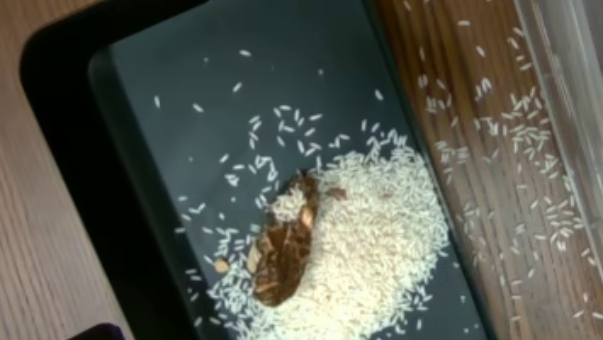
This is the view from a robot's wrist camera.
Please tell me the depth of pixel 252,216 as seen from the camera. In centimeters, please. I'd say 32.8 cm.
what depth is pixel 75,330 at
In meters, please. It's about 0.375 m away.
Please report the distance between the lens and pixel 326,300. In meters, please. That's 0.320 m.
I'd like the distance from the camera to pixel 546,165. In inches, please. Pixel 546,165 sits about 11.0 in away.
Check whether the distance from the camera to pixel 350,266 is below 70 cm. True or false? True
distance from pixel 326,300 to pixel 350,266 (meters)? Roughly 0.025 m in a straight line.
